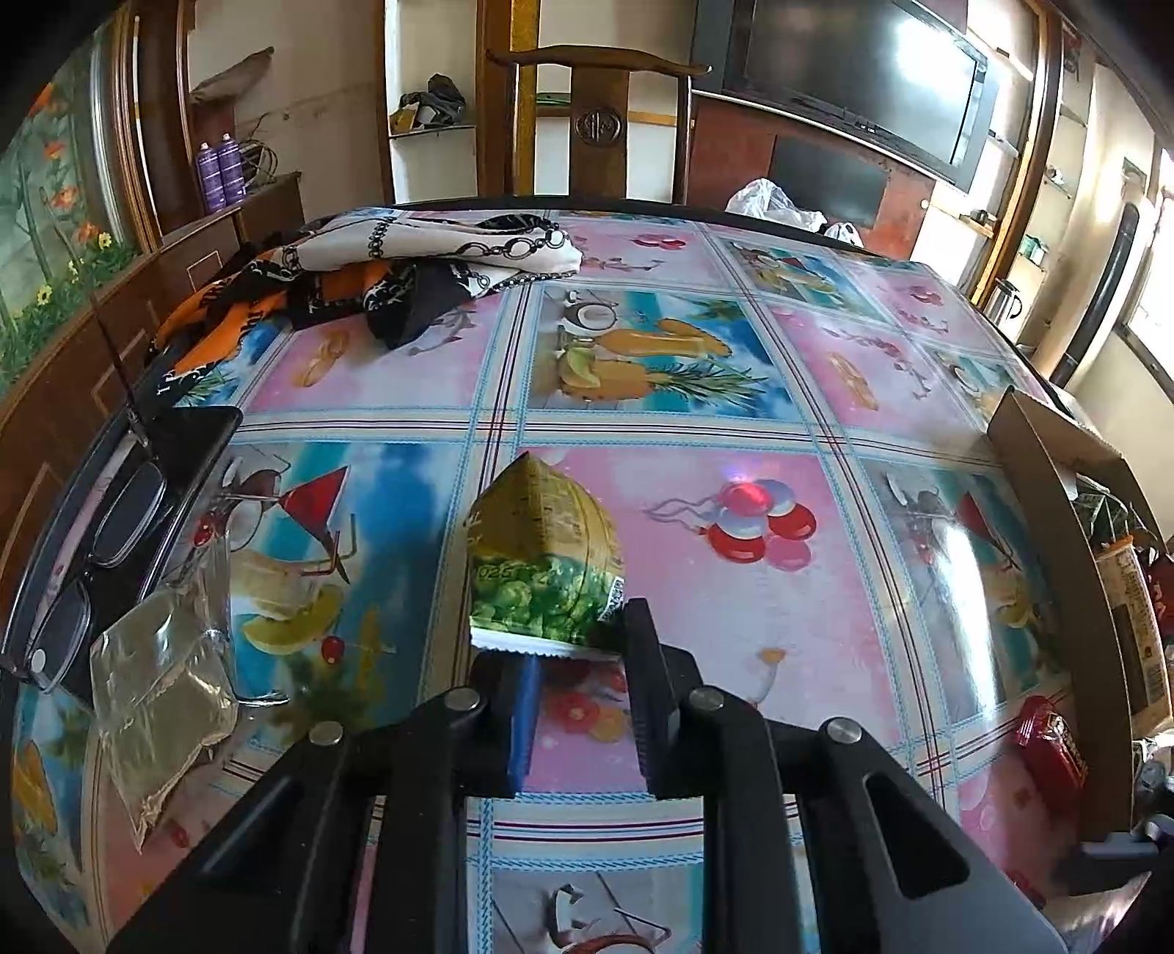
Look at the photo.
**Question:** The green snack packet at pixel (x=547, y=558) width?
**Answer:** 4 cm

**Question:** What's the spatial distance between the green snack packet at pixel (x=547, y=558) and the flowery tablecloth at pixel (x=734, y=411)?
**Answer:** Approximately 13 cm.

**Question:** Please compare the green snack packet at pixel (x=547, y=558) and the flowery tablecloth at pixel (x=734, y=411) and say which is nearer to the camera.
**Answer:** It looks like the green snack packet is nearer.

